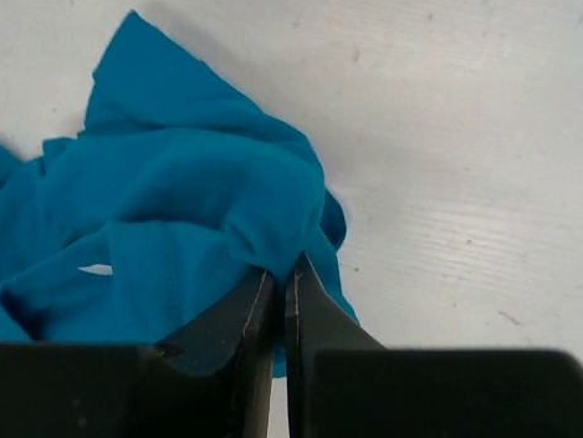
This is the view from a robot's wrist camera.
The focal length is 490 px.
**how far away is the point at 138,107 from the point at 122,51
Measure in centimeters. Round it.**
The estimated distance from the point at 138,107 to the point at 122,51 is 4 centimeters.

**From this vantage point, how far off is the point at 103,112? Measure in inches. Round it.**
Looking through the camera, the point at 103,112 is about 11 inches away.

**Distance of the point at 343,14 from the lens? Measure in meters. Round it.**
The point at 343,14 is at a depth of 0.28 meters.

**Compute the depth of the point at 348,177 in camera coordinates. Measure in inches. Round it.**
The camera is separated from the point at 348,177 by 12 inches.

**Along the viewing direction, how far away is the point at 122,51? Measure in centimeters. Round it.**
The range from the camera to the point at 122,51 is 28 centimeters.

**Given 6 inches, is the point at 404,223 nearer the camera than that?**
No

